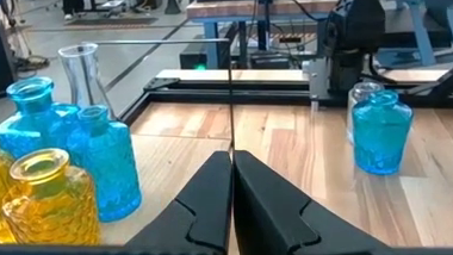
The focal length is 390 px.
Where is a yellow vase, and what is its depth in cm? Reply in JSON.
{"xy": [49, 205], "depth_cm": 29.7}
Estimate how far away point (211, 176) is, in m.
0.09
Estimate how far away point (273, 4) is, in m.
1.70
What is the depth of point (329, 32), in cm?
63.8
